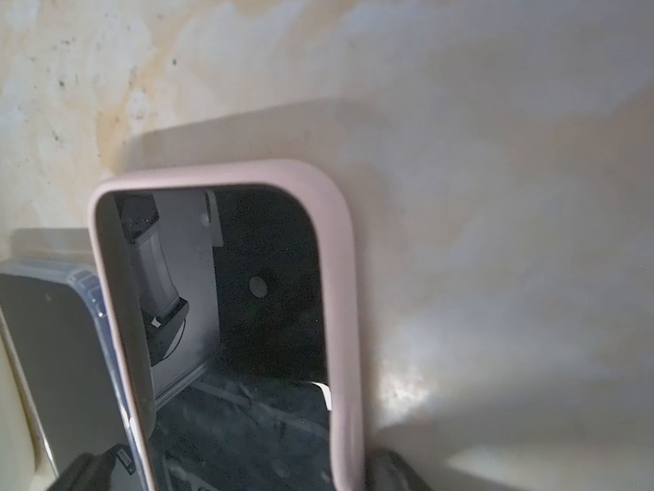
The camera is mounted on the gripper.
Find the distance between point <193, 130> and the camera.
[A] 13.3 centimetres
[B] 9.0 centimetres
[B]

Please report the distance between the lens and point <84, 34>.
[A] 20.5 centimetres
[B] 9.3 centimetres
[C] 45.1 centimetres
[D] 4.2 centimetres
[B]

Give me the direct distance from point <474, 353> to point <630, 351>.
2.2 centimetres.

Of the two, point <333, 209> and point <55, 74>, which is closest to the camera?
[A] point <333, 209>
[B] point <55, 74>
[A]

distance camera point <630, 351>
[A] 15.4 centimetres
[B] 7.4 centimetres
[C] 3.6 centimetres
[B]

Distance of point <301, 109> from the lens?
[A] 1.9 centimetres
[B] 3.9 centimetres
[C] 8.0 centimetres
[C]

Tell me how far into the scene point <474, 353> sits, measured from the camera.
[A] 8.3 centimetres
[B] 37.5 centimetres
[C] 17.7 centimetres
[A]

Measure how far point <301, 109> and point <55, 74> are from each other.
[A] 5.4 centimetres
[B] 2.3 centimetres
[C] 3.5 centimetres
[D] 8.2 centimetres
[D]

